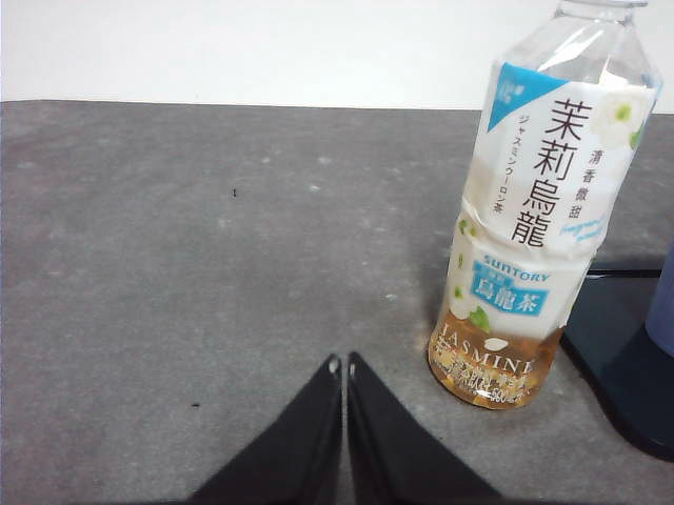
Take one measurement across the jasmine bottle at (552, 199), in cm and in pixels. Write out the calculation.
True size ≈ 6.2 cm
Opposite edges: (469, 169), (609, 221)
Size in the image = √((609 - 469)² + (221 - 169)²) = 149 px
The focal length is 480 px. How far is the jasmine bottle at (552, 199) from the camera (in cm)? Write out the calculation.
Distance = focal length · true size / size in the image = 480 · 6.2 / 149 = 20.0 cm
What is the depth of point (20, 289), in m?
0.317
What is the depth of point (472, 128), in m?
0.651
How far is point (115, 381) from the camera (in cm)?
25.9
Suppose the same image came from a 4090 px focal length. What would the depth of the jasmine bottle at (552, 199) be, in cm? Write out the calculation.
Distance = focal length · true size / size in the image = 4090 · 6.2 / 149 = 170.2 cm
